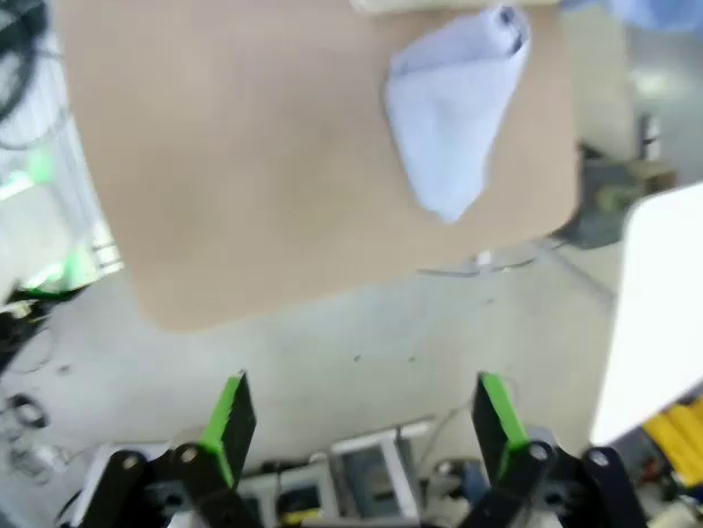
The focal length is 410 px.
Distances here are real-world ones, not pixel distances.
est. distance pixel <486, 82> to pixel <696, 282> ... 0.80 m
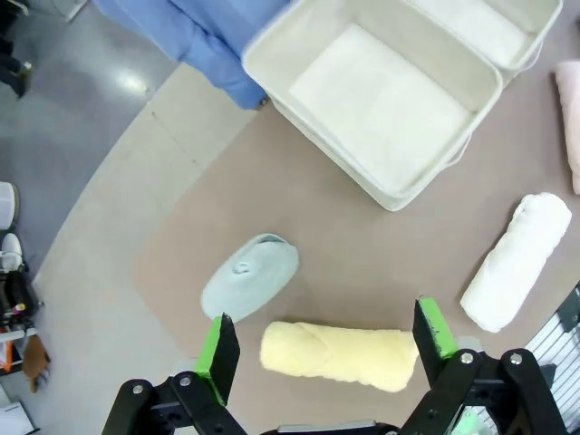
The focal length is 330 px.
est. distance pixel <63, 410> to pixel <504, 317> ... 2.89 m
